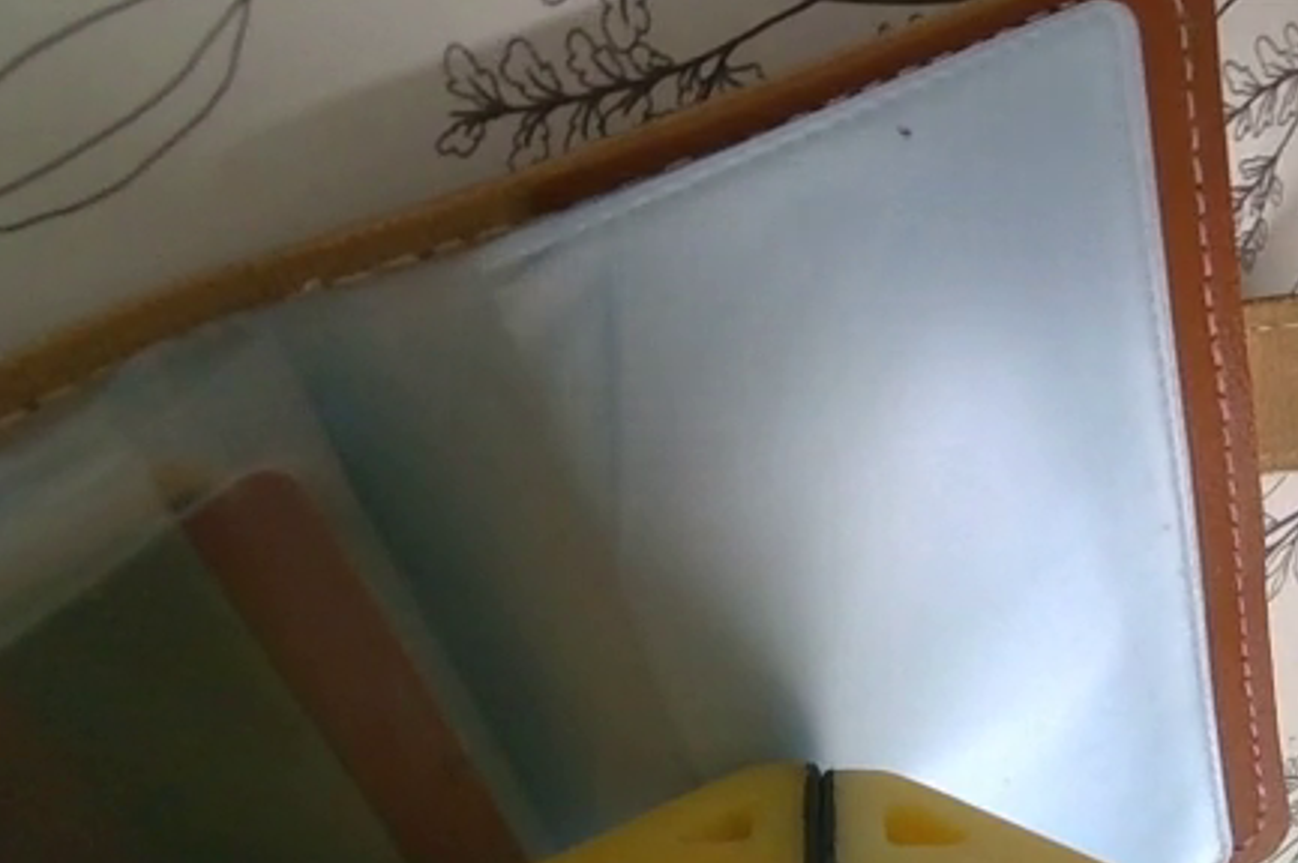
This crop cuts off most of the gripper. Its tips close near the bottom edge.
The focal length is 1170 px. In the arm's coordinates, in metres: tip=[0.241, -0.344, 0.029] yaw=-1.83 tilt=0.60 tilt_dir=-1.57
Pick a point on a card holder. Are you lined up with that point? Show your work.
Card holder: at (876, 403)
Going straight down, the gripper lands at: (731, 745)
Gap right in the image ≈ 0.006 m
Gap up in the image ≈ 0.035 m
Image right, in the arm's axes = (cos(yaw), sin(yaw)) = (cos(-1.83), sin(-1.83)) = (-0.256, -0.967)
Image up, in the arm's axes = (-sin(yaw), cos(yaw)) = (0.967, -0.256)
Move = gap right × image right + gap up × image up = 0.006 × (-0.256, -0.967) + 0.035 × (0.967, -0.256) = (0.032, -0.015) m
Goal = tip + move = (0.241, -0.344) + (0.032, -0.015) = (0.273, -0.359) m
Length of the move = √(0.032² + (-0.015)²) = 0.035 m
Lined up (within 0.02 m)? 0.035 ≥ 0.02, so no
